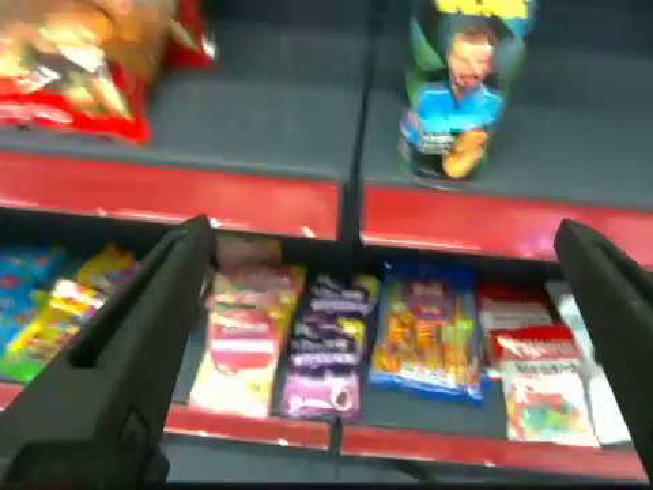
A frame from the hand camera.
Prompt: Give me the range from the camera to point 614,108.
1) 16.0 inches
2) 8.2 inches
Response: 1

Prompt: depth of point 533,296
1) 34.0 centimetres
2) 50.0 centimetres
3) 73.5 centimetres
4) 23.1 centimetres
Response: 3

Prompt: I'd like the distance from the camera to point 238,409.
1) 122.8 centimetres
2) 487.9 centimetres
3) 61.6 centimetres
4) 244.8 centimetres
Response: 3

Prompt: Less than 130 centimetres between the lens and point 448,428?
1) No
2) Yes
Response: 2

